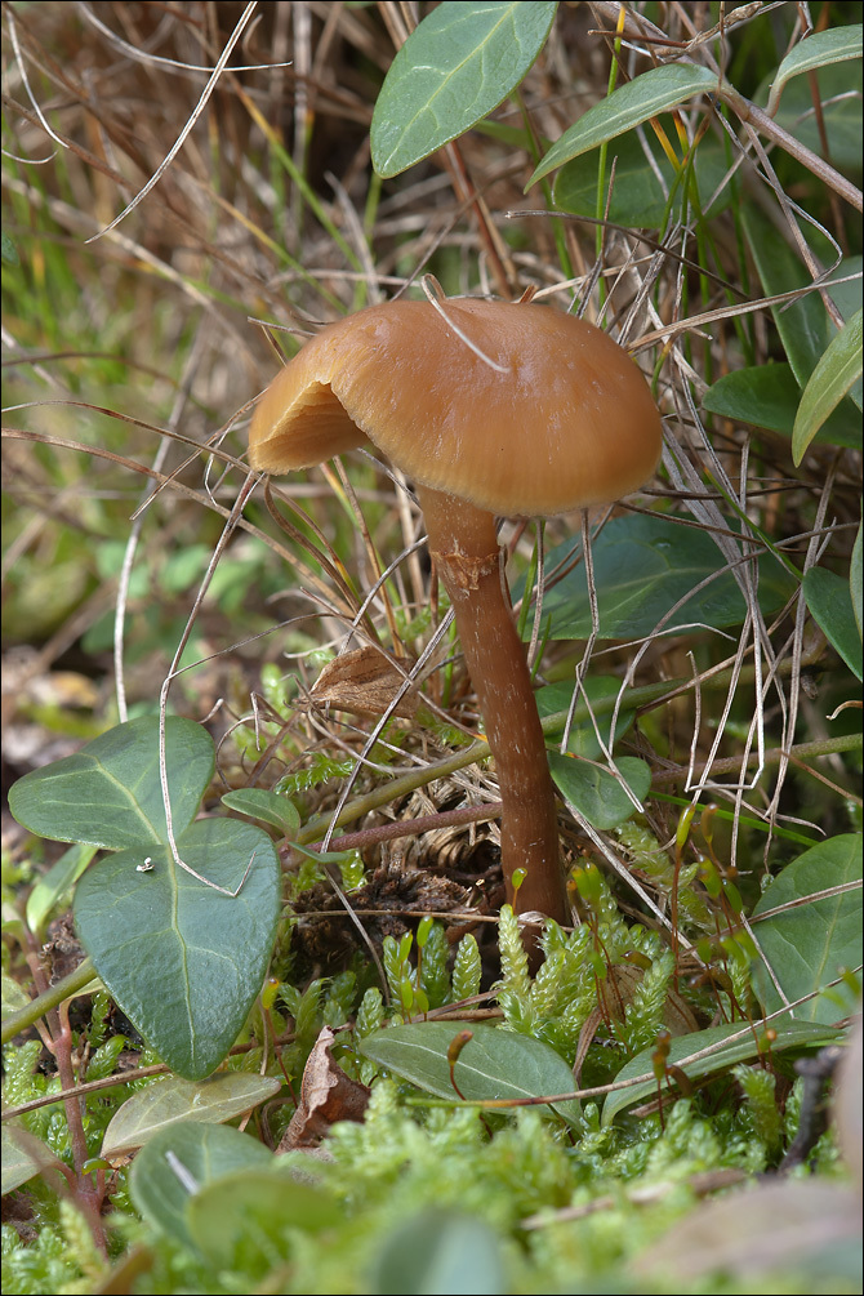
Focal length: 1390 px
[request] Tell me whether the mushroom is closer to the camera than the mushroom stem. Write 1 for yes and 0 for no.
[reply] 1
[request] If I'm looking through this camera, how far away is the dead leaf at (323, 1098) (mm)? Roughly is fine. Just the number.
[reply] 150
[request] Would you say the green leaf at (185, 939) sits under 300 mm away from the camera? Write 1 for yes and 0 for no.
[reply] 1
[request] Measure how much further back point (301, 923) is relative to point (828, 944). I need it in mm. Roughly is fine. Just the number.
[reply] 36
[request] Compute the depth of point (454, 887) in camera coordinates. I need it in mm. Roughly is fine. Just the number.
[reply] 190
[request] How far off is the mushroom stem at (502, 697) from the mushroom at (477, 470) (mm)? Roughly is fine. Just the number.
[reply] 35
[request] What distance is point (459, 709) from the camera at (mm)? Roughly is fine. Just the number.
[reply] 204
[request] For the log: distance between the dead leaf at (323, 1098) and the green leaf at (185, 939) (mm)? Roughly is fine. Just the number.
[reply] 23
